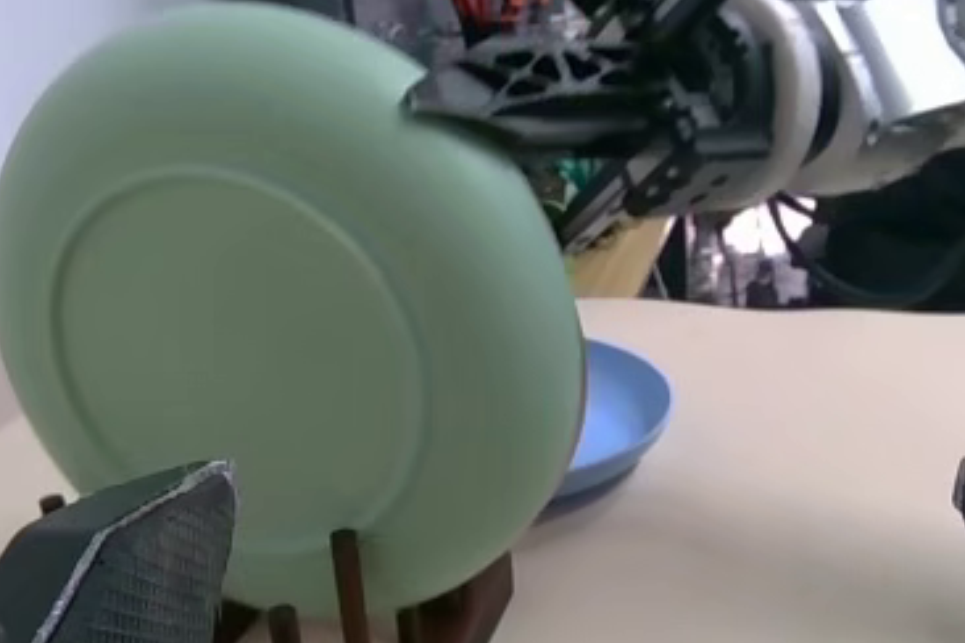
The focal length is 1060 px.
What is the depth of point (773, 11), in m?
0.315
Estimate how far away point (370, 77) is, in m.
0.267
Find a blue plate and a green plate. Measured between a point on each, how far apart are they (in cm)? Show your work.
Blue plate: at (626, 412), depth ≈ 55.6 cm
Green plate: at (275, 275), depth ≈ 28.2 cm
Offset across the image ≈ 13.1 cm
Depth offset = 55.6 − 28.2 = 27.4 cm
Straight-line distance = √(offset across the image² + depth offset²) = √(13.1² + 27.4²) = 30.4 cm
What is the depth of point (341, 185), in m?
0.266
